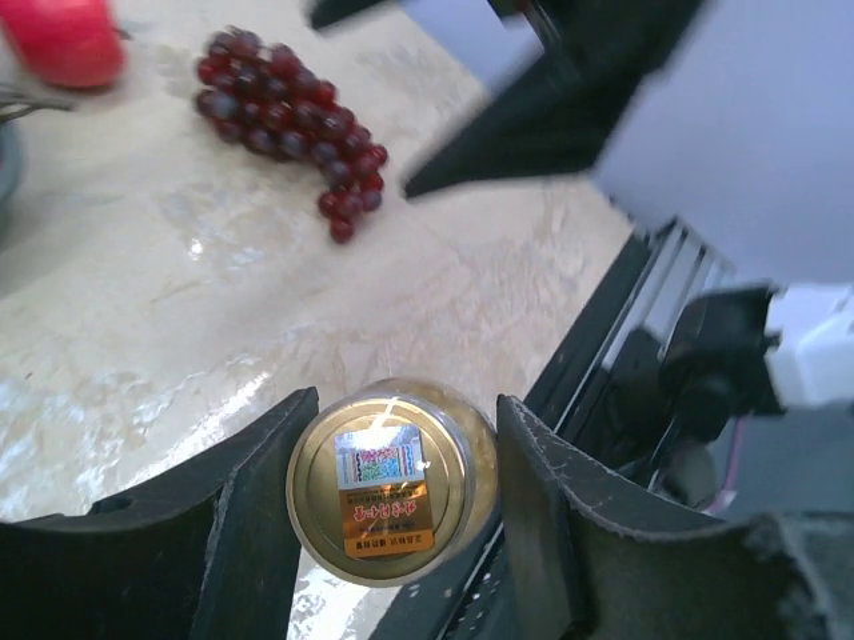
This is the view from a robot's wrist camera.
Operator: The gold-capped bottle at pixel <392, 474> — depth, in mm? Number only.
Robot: 107
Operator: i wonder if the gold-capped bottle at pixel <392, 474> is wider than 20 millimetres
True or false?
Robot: true
